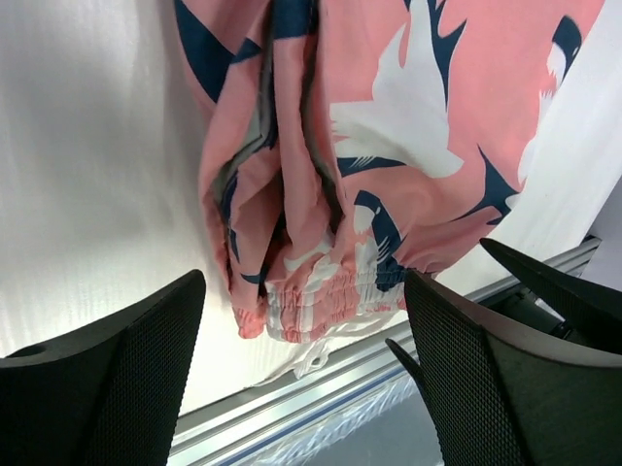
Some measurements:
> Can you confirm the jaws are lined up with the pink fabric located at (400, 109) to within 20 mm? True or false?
false
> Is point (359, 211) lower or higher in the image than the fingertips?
Point (359, 211) is higher in the image.
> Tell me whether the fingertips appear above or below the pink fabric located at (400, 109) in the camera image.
The fingertips appear below the pink fabric located at (400, 109) in the camera image.
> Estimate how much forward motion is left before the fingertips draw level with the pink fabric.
The forward offset of the pink fabric from the gripper's fingertips along the gripper's axis is 65 mm.
